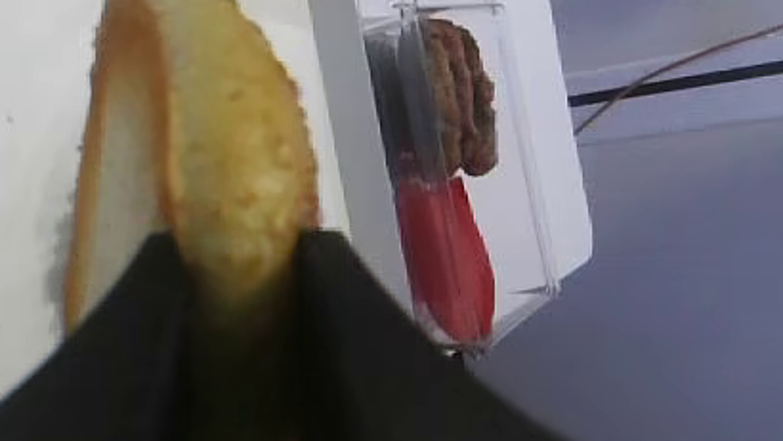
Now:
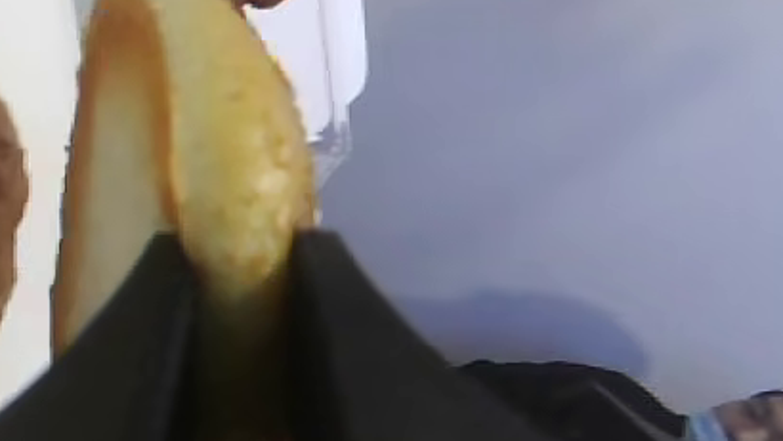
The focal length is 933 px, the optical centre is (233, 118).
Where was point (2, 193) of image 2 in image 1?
hidden
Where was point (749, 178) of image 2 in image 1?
out of view
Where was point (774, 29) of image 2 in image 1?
out of view
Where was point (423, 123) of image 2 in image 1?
[693, 322]
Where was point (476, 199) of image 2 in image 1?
[764, 406]
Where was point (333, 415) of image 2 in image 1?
on the gripper
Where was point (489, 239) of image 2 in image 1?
out of view
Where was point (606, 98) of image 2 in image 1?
out of view
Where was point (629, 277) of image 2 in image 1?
out of view
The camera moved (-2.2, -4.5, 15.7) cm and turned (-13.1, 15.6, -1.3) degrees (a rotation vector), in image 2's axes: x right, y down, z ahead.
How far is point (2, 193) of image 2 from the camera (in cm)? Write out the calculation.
Match in image 1: hidden, so can't triangulate
Depth by eye: about 21.4 cm
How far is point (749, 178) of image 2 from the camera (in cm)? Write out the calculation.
Match in image 1: out of view, so can't triangulate
Depth by eye: about 159.9 cm
